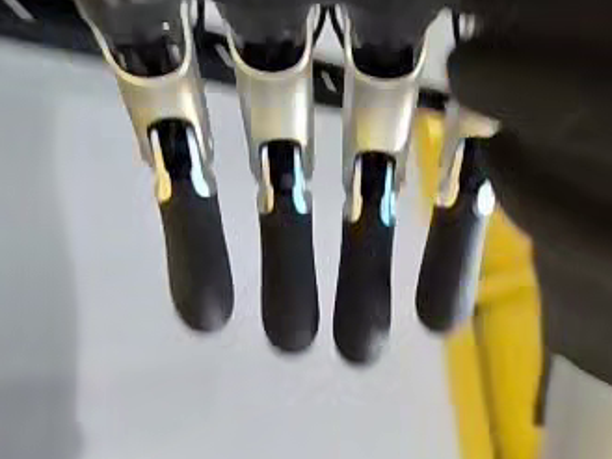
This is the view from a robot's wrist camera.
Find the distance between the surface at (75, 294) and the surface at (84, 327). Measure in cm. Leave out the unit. 4.0
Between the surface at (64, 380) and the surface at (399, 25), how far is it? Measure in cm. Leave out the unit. 60.5
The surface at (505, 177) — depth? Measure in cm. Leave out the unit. 12.0
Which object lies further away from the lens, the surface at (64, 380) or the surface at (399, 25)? surface at (64, 380)
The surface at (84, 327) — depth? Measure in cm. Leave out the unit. 66.0
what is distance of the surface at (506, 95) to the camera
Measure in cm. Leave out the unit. 10.6
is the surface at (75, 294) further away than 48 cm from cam yes
